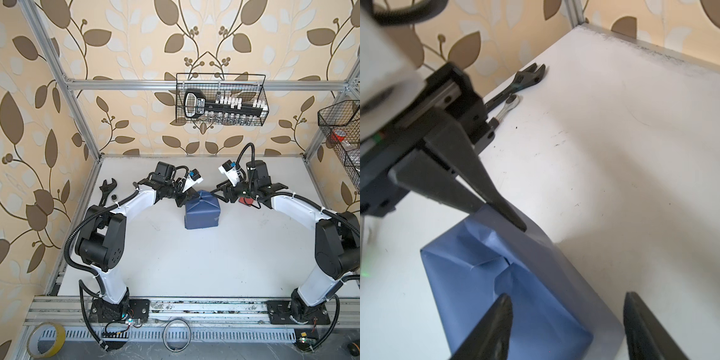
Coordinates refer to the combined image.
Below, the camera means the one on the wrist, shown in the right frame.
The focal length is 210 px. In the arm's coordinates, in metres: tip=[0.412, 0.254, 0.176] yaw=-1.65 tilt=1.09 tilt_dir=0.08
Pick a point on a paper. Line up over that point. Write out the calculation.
Paper: at (520, 295)
Going straight down, the gripper lands at: (585, 313)
Offset right in the image ≈ -0.038 m
Offset up in the image ≈ 0.009 m
Image right, in the arm's axes = (cos(yaw), sin(yaw)) = (cos(-1.65), sin(-1.65)) = (-0.079, -0.997)
Image up, in the arm's axes = (-sin(yaw), cos(yaw)) = (0.997, -0.079)
Move = offset right × image right + offset up × image up = -0.038 × (-0.079, -0.997) + 0.009 × (0.997, -0.079) = (0.012, 0.037) m
Target = tip + move = (0.412, 0.254) + (0.012, 0.037) = (0.424, 0.291) m
Distance to move = √(0.012² + 0.037²) = 0.039 m
Lined up before moving (within 0.02 m)? 0.039 ≥ 0.02, so no
